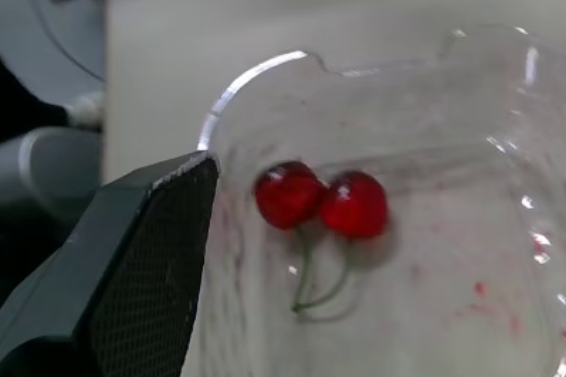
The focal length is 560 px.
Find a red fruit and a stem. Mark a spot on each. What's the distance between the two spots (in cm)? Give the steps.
Red fruit: at (352, 210), depth ≈ 24.5 cm
Stem: at (331, 295), depth ≈ 24.9 cm
Difference in the image plane ≈ 4.0 cm
Depth difference = 24.9 - 24.5 = 0.4 cm
Distance = √(difference in the image plane² + depth difference²) = √(4.0² + 0.4²) = 4.0 cm
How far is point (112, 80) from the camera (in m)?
0.329
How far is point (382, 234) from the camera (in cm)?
26.2
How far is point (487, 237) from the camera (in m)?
0.256
